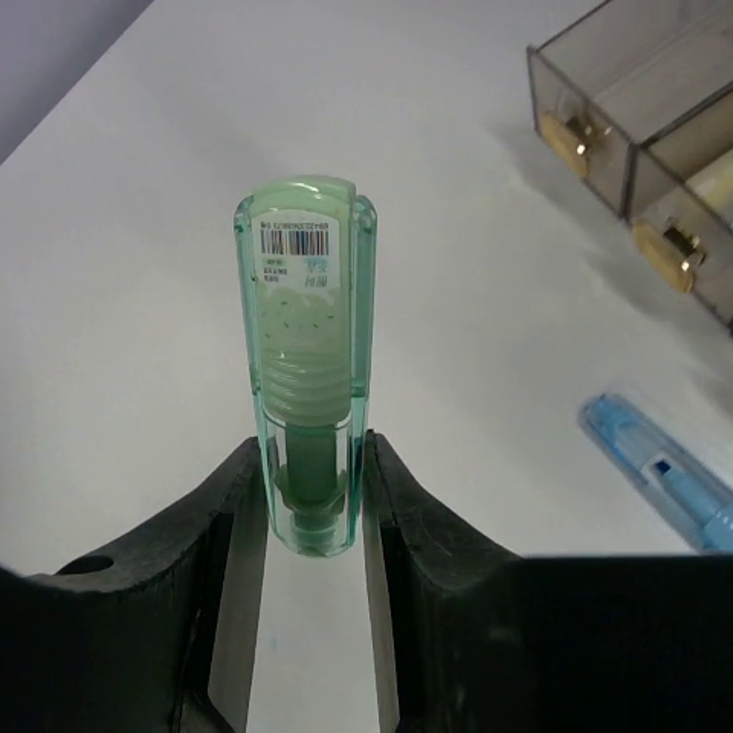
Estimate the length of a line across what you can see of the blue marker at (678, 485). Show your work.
True span ~ 2.7 cm
Endpoints: (658, 510), (699, 462)
Span in the image = sqrt((699 - 658)**2 + (510 - 462)**2) = 63 px
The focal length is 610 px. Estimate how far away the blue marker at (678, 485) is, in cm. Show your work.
Depth = focal length * true span / span in the image = 610 * 2.7 / 63 = 26.1 cm
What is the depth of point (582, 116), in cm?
28.3
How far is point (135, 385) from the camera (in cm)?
40.0
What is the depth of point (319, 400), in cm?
12.3
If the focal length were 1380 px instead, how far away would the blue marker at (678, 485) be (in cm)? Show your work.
Depth = focal length * true span / span in the image = 1380 * 2.7 / 63 = 59.1 cm
